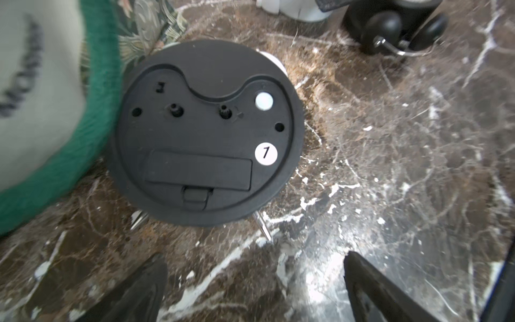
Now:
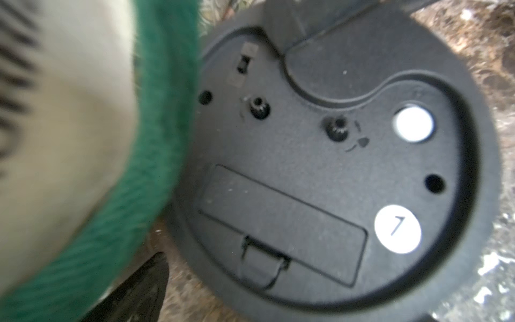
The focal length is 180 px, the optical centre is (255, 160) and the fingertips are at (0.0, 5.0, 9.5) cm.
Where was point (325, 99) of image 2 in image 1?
[215, 97]
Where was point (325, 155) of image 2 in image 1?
[221, 127]
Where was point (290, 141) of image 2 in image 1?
[199, 125]
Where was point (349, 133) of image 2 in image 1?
[232, 113]
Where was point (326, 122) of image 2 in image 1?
[218, 109]
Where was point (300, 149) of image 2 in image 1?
[206, 127]
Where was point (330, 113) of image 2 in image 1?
[220, 104]
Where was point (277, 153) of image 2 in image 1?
[192, 133]
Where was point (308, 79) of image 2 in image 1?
[202, 88]
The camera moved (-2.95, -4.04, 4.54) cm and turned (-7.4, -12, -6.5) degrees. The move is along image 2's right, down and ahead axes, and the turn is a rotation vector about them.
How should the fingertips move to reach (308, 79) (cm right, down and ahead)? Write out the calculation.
Same point in image 1: (202, 88)
Lens distortion: small
Corrected for the turn = (202, 88) rotated by (7.4, 12, 6.5) degrees = (249, 59)
Shift in x = 249 - 308 = -59 px
Pixels from centre = 249 - 255 = -6 px
Depth = (focal length × move right - pixels from centre × move ahead) / shift = (180 × (-2.95) - (-6) × 4.54) / (-59) = (-531 - (-27.24)) / (-59) = -503.76 / (-59) = 8.5 cm
Right of the camera ≈ 2.5 cm
Down from the camera ≈ -3.6 cm
Offset = (right, down, depth) - fingertips = (2.5, -3.6, 8.5) - (0.0, 5.0, 9.5) = (2.5, -8.6, -1.0) cm
If I closed now, would that point be between the fingertips? no
